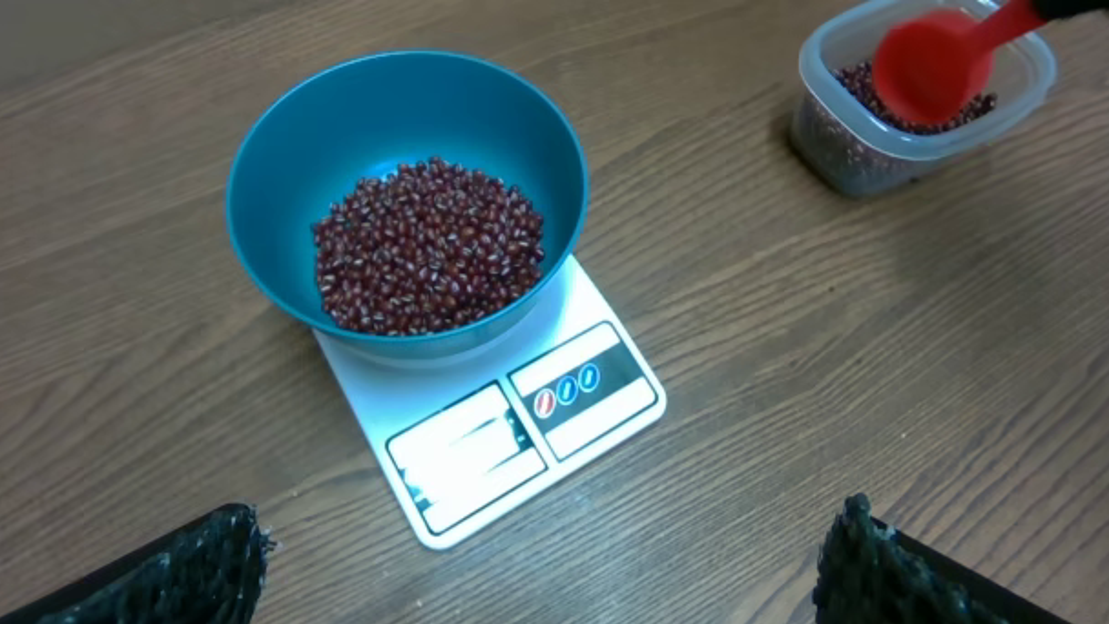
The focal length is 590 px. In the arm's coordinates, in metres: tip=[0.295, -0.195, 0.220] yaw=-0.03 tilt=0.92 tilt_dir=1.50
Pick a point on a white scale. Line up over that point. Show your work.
White scale: pixel (491, 418)
Going straight down, the gripper lands at: (522, 597)
Offset right in the picture ~ -0.020 m
Offset up in the picture ~ 0.086 m
Picture right, in the arm's axes = (cos(yaw), sin(yaw)) = (cos(-0.03), sin(-0.03)) = (1.000, -0.030)
Picture up, in the arm's axes = (-sin(yaw), cos(yaw)) = (0.030, 1.000)
Move = offset right * picture right + offset up * picture up = -0.020 * (1.000, -0.030) + 0.086 * (0.030, 1.000) = (-0.017, 0.087) m
Target = tip + move = (0.295, -0.195) + (-0.017, 0.087) = (0.278, -0.108) m
Length of the move = sqrt((-0.017)**2 + 0.087**2) = 0.089 m
Lined up already (within 0.02 m)? 0.089 >= 0.02, so no
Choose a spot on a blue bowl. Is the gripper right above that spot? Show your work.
Blue bowl: pixel (394, 108)
Going straight down, the gripper lands at: (522, 597)
Offset right in the picture ~ -0.080 m
Offset up in the picture ~ 0.247 m
Picture right, in the arm's axes = (cos(yaw), sin(yaw)) = (cos(-0.03), sin(-0.03)) = (1.000, -0.030)
Picture up, in the arm's axes = (-sin(yaw), cos(yaw)) = (0.030, 1.000)
Move = offset right * picture right + offset up * picture up = -0.080 * (1.000, -0.030) + 0.247 * (0.030, 1.000) = (-0.073, 0.249) m
Target = tip + move = (0.295, -0.195) + (-0.073, 0.249) = (0.222, 0.054) m
Length of the move = sqrt((-0.073)**2 + 0.249**2) = 0.259 m
Lined up (within 0.02 m)? 0.259 >= 0.02, so no
